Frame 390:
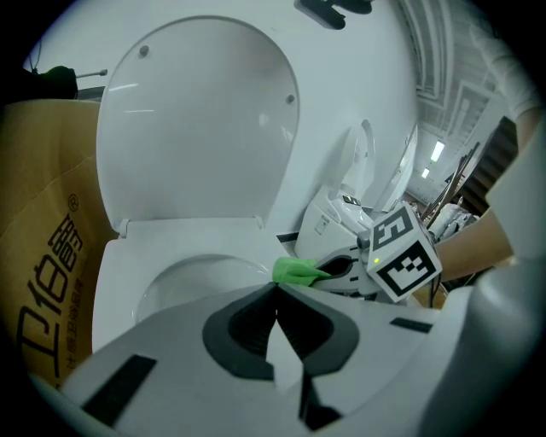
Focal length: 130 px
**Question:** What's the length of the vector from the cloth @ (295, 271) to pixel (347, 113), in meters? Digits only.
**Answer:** 0.861

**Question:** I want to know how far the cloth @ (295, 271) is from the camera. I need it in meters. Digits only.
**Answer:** 0.199

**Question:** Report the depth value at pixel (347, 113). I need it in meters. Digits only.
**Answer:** 0.542

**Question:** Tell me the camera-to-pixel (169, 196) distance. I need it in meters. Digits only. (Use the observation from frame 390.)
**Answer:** 0.191

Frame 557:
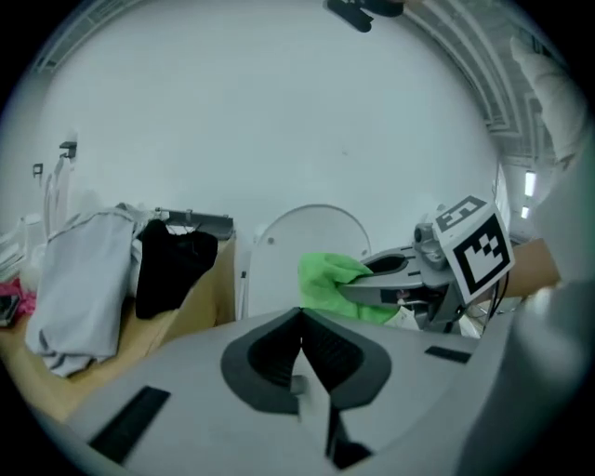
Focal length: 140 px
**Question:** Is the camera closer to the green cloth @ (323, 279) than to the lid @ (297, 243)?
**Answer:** yes

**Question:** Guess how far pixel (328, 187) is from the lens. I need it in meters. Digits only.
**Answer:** 0.542

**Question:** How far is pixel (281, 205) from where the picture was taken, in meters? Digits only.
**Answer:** 0.535

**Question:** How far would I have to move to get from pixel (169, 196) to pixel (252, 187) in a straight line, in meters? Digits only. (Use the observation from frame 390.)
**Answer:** 0.163

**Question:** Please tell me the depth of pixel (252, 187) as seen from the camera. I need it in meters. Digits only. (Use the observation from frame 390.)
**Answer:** 0.272

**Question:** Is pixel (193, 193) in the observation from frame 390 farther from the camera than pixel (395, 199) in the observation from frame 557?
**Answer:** no

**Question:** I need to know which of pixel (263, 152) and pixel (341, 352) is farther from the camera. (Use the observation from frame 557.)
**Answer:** pixel (263, 152)

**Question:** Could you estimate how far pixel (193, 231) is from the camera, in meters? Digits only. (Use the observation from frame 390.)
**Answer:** 0.221

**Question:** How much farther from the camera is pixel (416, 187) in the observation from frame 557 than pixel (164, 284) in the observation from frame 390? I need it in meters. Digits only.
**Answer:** 0.399

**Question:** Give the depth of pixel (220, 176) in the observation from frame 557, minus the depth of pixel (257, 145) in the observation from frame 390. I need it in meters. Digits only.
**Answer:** 0.240

